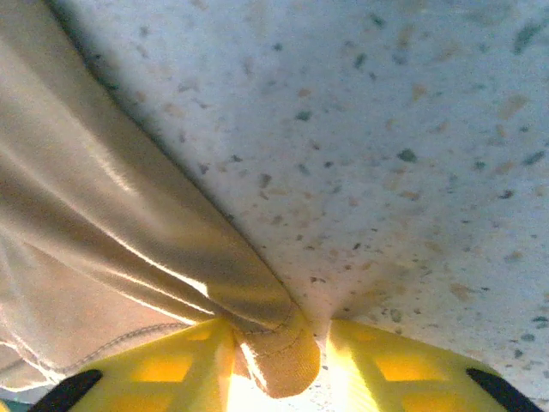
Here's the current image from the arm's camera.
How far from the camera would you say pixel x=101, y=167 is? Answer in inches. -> Somewhere near 2.5 inches.
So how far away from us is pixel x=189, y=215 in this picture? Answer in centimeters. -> Close to 6.9 centimeters.
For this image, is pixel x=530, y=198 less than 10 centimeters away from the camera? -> Yes.
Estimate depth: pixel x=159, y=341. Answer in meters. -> Close to 0.075 meters.
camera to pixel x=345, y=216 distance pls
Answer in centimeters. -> Close to 6.4 centimeters.
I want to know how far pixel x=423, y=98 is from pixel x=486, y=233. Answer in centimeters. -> Just about 2.8 centimeters.
